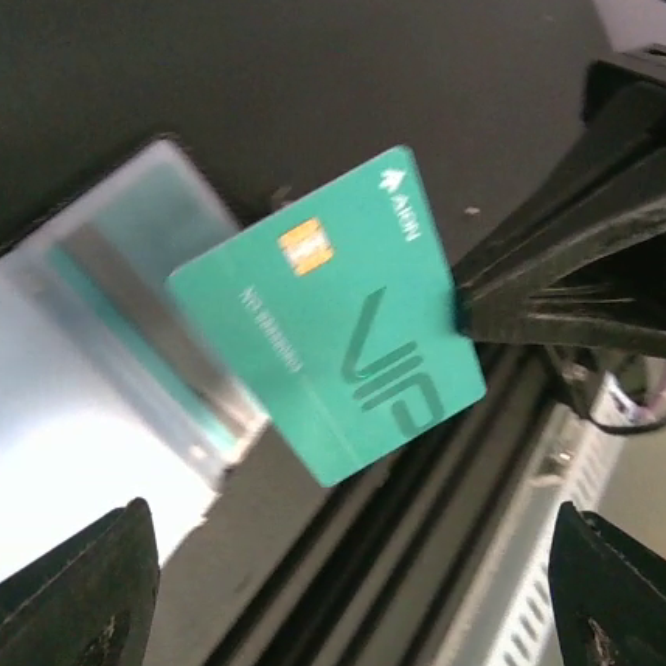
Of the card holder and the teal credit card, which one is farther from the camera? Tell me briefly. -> The card holder is more distant.
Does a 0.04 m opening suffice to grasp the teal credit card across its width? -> nope
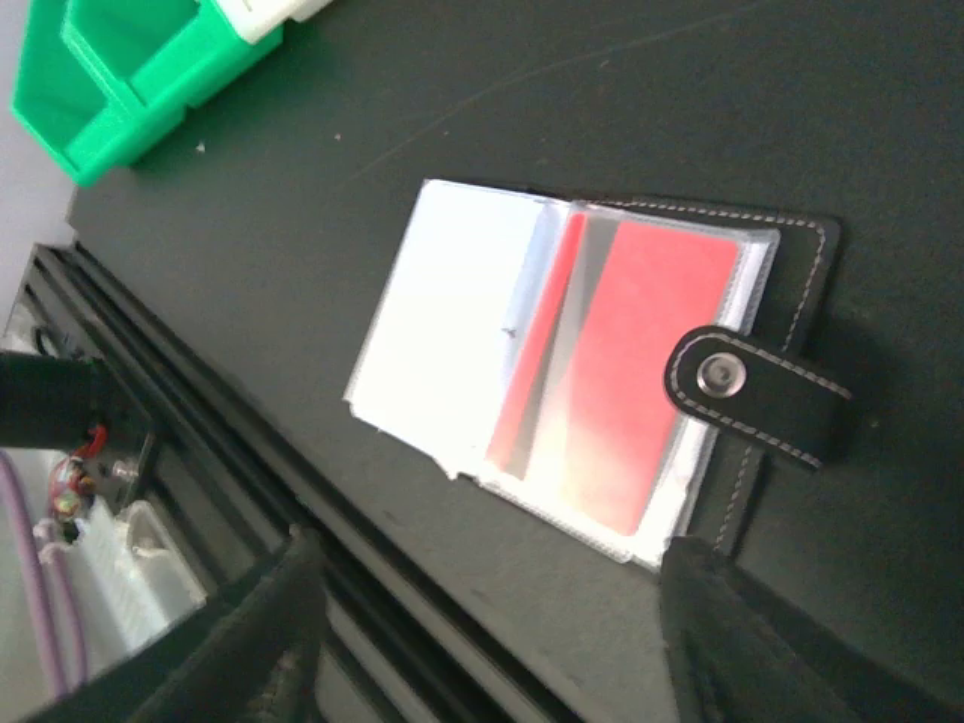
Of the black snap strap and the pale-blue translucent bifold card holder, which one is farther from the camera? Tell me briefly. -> The pale-blue translucent bifold card holder is more distant.
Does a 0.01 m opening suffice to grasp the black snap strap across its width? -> nope
